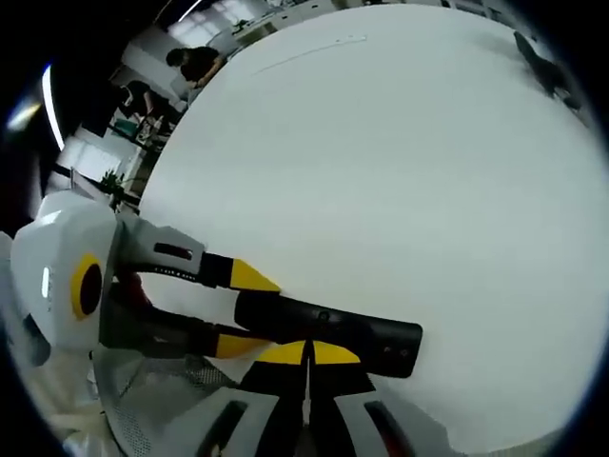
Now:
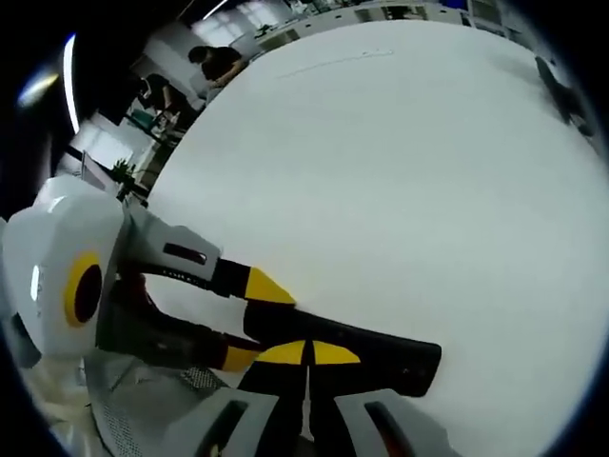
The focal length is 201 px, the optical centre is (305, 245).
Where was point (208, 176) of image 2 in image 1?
[194, 176]
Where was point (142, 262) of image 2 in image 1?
[136, 262]
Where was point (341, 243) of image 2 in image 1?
[318, 230]
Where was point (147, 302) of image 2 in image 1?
[145, 301]
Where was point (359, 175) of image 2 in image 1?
[333, 163]
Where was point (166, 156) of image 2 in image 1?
[154, 161]
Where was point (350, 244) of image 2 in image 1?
[327, 230]
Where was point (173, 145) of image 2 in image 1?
[159, 149]
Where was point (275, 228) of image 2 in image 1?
[257, 221]
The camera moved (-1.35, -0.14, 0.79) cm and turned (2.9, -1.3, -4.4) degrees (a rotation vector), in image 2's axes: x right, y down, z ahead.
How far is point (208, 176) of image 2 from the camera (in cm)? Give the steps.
In image 1: (194, 176)
Lens distortion: too large to triangulate
Estimated depth ≈ 31.9 cm
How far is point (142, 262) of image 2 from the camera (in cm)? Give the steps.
In image 1: (136, 262)
Lens distortion: too large to triangulate
Estimated depth ≈ 8.9 cm
